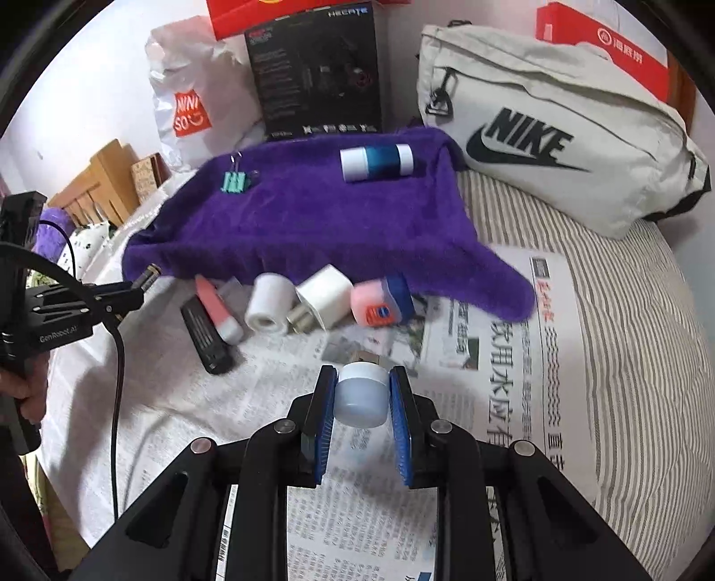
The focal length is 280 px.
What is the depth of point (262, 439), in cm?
6.7
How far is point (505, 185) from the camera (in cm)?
27.4
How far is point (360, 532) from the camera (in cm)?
10.2
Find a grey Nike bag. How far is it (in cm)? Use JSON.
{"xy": [552, 119], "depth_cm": 17.8}
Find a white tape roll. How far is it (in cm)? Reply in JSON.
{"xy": [274, 293], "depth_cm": 17.0}
